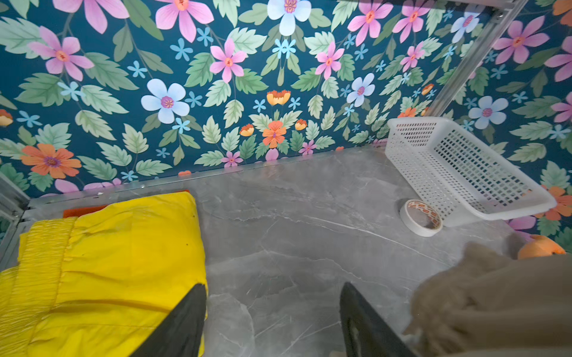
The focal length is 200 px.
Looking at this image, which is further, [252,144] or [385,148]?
[385,148]

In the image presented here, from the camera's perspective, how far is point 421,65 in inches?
22.58

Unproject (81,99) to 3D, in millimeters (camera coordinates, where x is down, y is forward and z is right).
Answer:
(-139, 363, -351)

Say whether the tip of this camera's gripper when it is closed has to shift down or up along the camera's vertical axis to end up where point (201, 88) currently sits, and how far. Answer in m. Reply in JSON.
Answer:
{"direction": "up", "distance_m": 0.232}

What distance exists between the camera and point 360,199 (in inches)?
21.24

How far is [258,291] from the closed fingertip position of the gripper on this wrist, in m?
0.31

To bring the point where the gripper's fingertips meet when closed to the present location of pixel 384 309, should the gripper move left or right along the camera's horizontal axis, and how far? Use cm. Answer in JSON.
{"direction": "right", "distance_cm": 20.8}

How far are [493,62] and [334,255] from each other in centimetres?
69.3

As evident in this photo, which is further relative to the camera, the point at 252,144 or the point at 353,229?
the point at 252,144

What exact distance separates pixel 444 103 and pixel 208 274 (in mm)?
875

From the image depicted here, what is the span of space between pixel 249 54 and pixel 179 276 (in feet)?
1.35

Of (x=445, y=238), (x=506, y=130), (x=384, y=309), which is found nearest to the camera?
(x=384, y=309)

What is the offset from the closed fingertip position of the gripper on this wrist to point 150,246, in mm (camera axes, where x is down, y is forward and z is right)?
(51, 239, -205)

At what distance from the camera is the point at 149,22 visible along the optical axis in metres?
0.32

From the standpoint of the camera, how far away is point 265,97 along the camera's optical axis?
48.4 centimetres

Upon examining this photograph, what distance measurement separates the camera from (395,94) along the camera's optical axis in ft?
2.03

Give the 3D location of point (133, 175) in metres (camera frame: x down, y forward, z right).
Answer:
(-0.013, 0.502, -0.352)

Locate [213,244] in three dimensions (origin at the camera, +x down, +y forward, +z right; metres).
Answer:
(0.124, 0.418, -0.127)

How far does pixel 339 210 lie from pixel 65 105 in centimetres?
59.7

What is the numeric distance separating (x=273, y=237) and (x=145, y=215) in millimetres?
251

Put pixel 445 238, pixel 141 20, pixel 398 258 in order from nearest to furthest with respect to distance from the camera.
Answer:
pixel 141 20 < pixel 398 258 < pixel 445 238

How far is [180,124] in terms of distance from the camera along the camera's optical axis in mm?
458

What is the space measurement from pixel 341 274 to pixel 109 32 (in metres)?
0.57

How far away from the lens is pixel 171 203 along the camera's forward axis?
39.6 cm

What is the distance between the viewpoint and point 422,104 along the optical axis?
69.0cm

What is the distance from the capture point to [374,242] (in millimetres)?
462

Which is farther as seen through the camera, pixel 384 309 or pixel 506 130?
pixel 506 130
